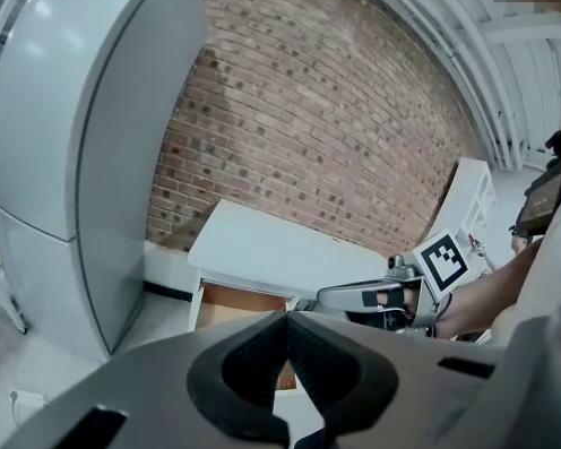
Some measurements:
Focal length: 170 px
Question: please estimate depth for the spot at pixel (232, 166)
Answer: 87 centimeters

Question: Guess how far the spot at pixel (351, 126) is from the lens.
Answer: 91 centimeters

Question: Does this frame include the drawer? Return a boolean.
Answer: true

